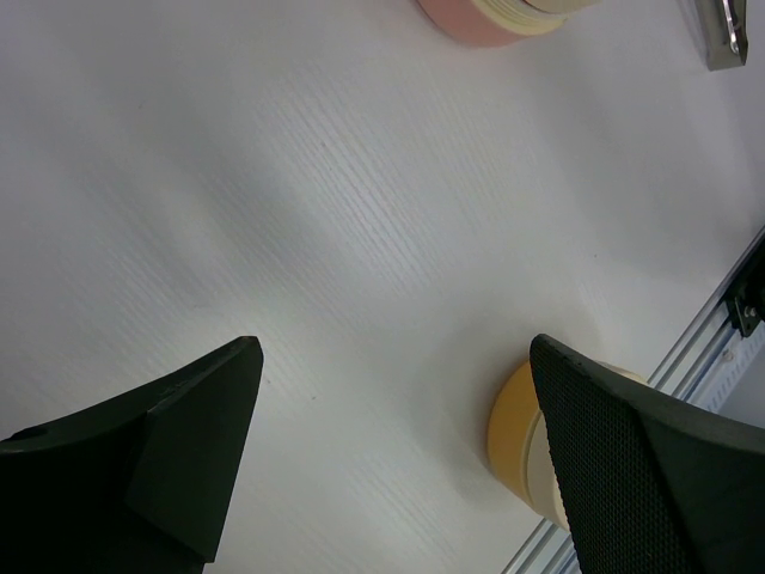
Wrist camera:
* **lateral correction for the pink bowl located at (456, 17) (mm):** 33 to the right
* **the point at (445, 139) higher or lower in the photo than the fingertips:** higher
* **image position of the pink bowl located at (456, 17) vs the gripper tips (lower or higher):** higher
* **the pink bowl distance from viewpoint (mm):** 243
